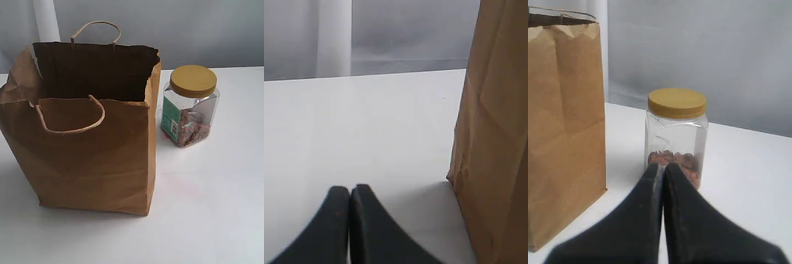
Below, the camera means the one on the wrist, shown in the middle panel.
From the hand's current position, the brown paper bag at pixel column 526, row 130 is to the right.
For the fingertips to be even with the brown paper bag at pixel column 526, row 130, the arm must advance 11.6 centimetres.
